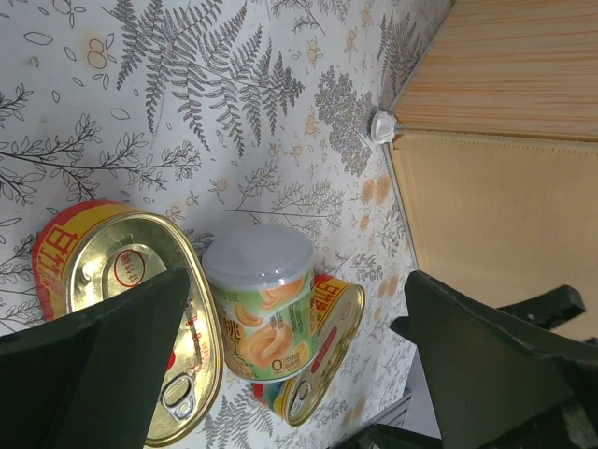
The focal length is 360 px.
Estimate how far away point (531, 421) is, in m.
0.07
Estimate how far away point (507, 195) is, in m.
0.39
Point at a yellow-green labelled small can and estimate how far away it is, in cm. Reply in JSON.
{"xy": [258, 267], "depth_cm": 22.1}
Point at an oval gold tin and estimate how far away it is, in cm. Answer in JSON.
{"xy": [100, 247], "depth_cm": 15.8}
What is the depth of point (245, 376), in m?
0.25
